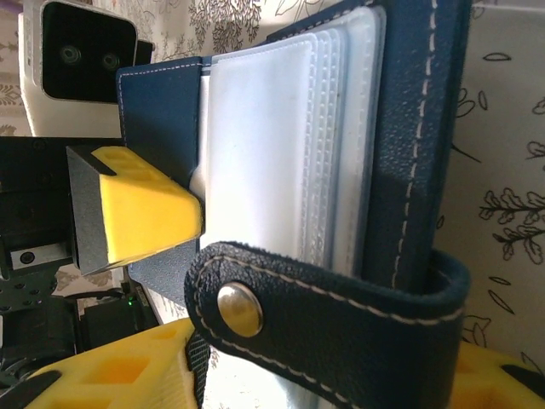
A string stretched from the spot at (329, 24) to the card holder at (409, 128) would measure 3 cm.
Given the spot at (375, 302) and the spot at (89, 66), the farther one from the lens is the spot at (89, 66).
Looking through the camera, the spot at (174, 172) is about 13 cm away.
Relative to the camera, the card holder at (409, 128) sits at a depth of 5 cm.
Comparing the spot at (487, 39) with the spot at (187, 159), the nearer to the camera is the spot at (487, 39).
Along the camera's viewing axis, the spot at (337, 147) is 6 cm out.
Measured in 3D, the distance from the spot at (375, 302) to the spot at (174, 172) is 11 cm.
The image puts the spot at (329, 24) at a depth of 6 cm.
